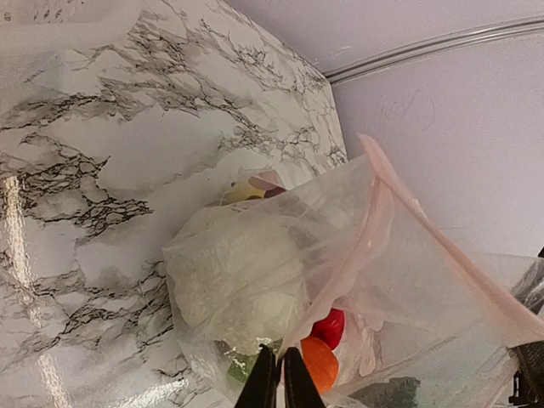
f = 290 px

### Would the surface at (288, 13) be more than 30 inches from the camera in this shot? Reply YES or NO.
NO.

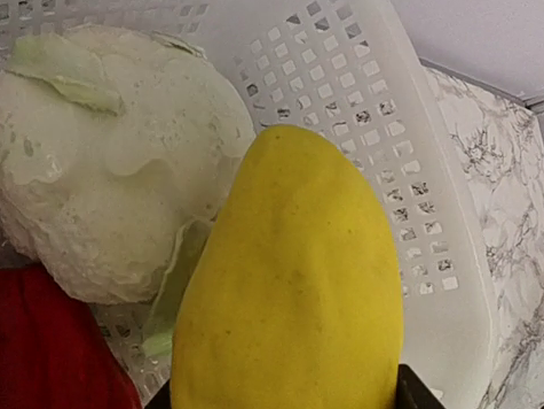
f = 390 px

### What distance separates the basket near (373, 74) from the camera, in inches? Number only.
7

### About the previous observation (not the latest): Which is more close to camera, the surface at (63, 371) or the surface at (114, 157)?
surface at (63, 371)

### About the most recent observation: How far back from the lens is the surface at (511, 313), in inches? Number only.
16

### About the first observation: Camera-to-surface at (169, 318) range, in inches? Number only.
9

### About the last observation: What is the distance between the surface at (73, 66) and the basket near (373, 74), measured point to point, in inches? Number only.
5

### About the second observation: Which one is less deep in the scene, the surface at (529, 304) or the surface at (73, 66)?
surface at (73, 66)

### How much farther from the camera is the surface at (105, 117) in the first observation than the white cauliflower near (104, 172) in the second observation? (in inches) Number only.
4

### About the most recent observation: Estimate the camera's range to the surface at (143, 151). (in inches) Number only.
4

